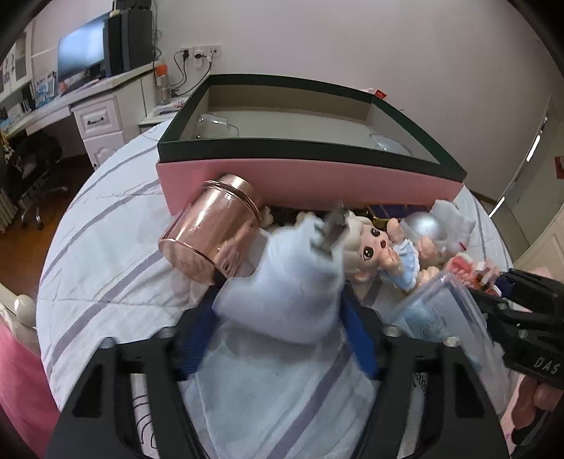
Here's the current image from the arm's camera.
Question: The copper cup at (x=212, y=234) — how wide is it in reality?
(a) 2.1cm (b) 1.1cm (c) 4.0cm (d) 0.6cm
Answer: c

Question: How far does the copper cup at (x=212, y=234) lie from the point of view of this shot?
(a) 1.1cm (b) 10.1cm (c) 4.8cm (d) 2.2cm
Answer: b

